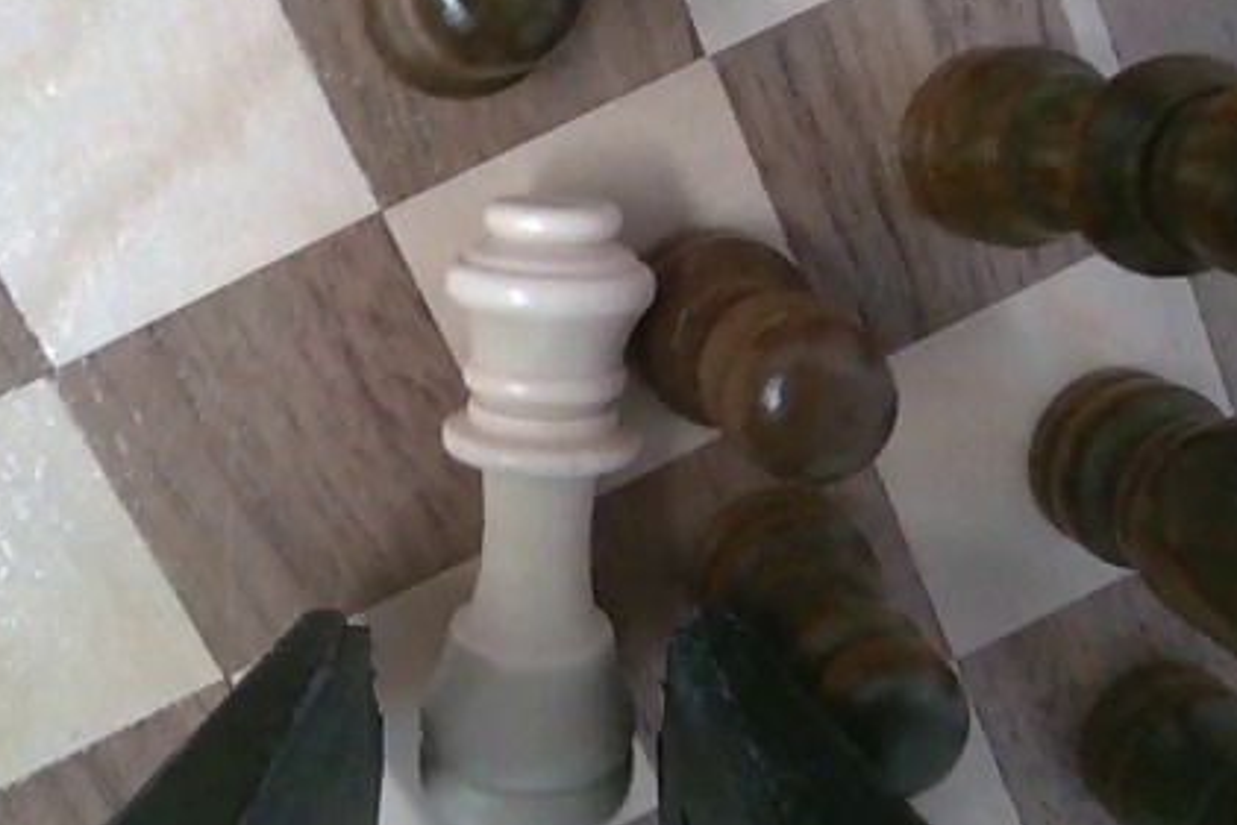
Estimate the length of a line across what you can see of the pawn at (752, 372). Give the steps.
Real size ≈ 1.2 cm
Edge pixels: (719, 426), (809, 284)
Apparent size = sqrt((809 - 719)^2 + (426 - 284)^2) = 168 px
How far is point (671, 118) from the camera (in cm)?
9.5
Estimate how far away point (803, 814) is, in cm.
6.0
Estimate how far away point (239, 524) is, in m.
0.10
